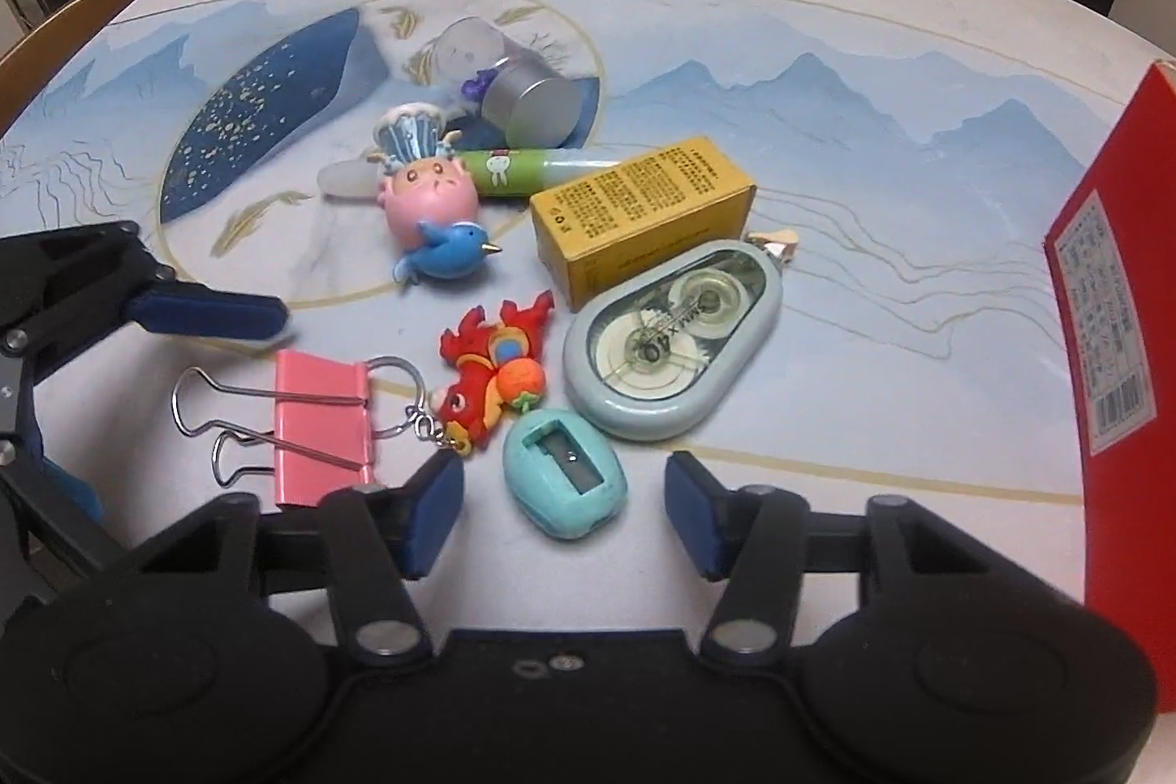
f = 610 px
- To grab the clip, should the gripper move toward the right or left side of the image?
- Left.
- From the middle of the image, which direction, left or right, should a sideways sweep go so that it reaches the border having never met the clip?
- Right.
